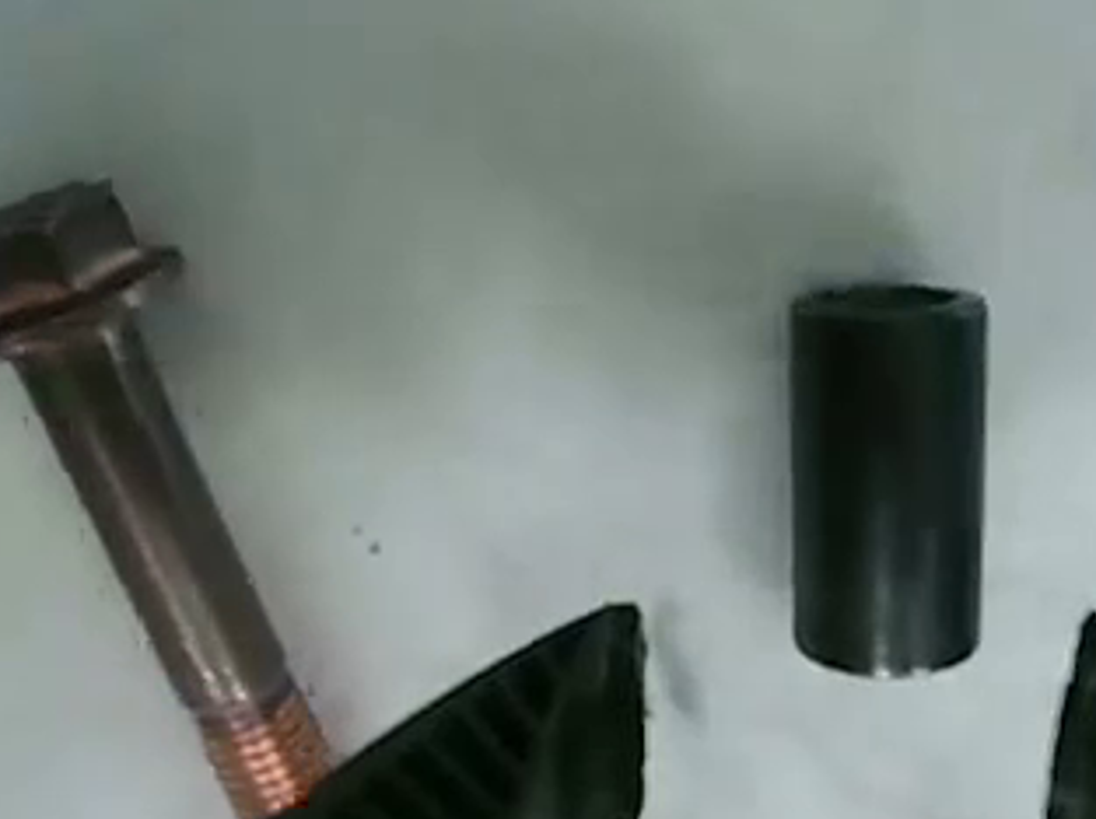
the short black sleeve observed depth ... 5 inches.
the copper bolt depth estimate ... 5 inches.
